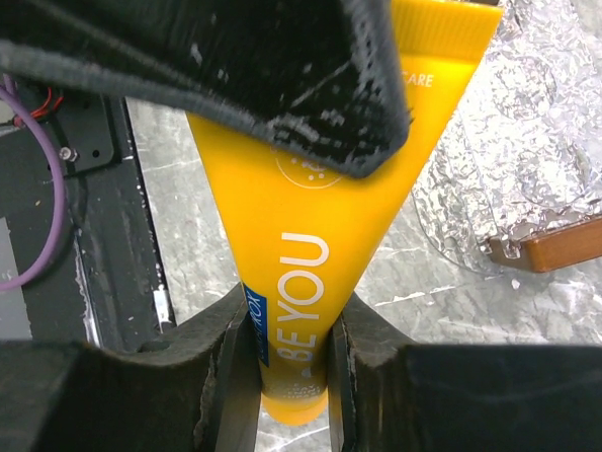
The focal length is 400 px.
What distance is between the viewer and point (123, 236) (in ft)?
1.051

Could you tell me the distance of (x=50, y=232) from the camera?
310 mm

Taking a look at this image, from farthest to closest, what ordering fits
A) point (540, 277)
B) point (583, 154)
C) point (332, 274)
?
point (540, 277) → point (583, 154) → point (332, 274)

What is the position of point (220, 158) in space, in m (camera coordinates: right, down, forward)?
(-0.013, -0.011, 0.066)

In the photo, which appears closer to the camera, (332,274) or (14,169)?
(332,274)

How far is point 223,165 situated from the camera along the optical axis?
0.220ft

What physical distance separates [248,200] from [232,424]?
0.141 ft

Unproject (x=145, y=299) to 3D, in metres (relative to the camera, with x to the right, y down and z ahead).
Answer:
(-0.123, 0.058, 0.317)

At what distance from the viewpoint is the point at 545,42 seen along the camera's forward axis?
0.922 ft

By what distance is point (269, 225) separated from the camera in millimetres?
73

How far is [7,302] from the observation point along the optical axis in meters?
0.331

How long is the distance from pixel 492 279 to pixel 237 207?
0.262m

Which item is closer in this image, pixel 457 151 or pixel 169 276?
pixel 457 151

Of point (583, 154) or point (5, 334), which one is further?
point (5, 334)

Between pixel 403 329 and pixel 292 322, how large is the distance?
0.220m

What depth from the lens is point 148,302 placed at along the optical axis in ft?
1.039

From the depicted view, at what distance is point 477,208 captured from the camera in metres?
0.285

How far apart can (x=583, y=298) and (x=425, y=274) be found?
11.1 cm

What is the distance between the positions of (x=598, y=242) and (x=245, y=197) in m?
0.207

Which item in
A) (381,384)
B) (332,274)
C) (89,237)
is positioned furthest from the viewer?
(89,237)

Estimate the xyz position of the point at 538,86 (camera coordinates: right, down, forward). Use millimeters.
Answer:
(172, -101, 281)

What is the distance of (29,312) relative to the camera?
328 mm

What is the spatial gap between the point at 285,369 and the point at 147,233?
0.241 meters
